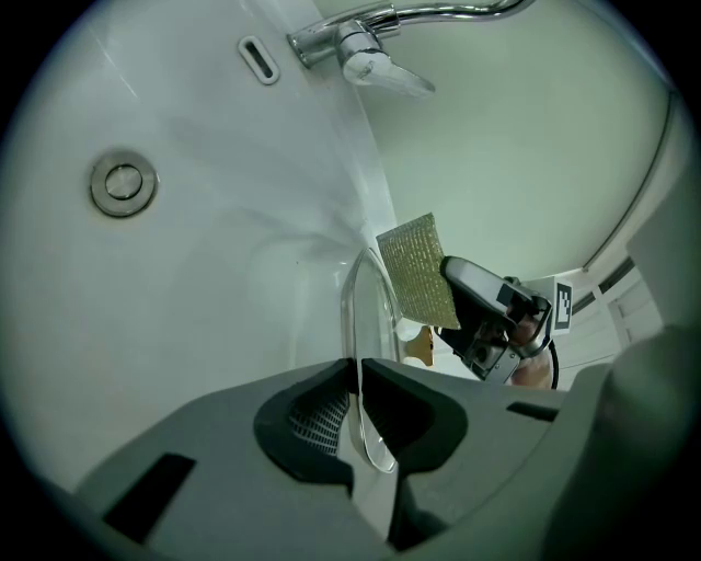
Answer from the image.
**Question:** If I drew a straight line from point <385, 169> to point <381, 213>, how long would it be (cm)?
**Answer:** around 16.8 centimetres

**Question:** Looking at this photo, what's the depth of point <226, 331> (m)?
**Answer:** around 0.149 metres

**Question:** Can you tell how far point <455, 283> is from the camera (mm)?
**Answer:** around 145 millimetres

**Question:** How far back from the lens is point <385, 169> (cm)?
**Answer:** around 39.1 centimetres

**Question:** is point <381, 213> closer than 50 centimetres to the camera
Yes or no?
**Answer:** yes

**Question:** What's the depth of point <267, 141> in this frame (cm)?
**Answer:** around 13.1 centimetres

